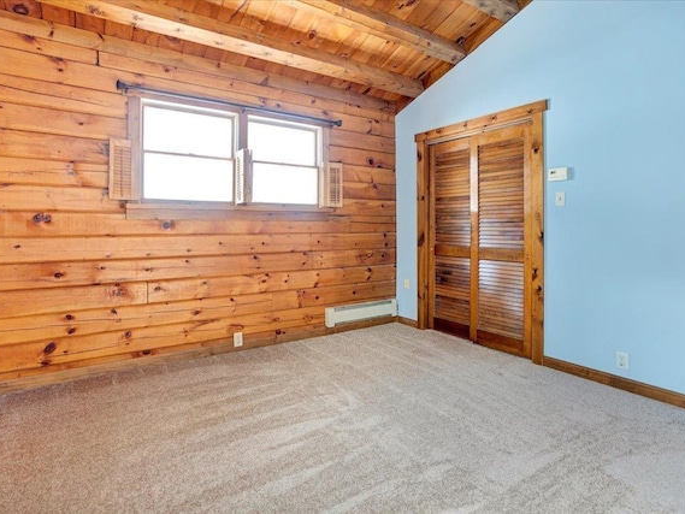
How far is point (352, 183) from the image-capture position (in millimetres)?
4219

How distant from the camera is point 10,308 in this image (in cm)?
260

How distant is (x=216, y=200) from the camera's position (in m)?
3.38

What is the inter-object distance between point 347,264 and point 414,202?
1037 millimetres

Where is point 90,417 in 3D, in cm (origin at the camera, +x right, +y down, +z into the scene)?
(-149, 95, 226)

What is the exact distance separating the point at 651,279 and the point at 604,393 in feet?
2.69

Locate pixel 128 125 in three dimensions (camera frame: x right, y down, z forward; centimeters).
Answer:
(-165, -101, 294)

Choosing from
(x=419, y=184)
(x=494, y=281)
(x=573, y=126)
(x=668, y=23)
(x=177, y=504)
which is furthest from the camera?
(x=419, y=184)

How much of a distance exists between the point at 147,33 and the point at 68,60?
1.98ft

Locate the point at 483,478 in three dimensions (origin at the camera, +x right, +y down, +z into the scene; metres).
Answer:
(0.62, 0.98, 1.73)

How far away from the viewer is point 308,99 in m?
3.86

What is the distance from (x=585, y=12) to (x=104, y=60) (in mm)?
3603

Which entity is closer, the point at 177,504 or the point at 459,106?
the point at 177,504

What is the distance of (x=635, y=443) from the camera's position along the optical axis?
2031mm

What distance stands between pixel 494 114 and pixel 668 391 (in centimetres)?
248

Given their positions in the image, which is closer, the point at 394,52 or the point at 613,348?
the point at 613,348

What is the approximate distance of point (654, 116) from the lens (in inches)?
102

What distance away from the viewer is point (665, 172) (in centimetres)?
254

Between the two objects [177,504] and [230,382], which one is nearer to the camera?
[177,504]

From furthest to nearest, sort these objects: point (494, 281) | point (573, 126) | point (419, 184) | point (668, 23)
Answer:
point (419, 184) → point (494, 281) → point (573, 126) → point (668, 23)

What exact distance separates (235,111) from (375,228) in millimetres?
1932

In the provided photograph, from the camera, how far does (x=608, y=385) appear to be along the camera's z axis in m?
2.80

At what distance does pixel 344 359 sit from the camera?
3.34 metres
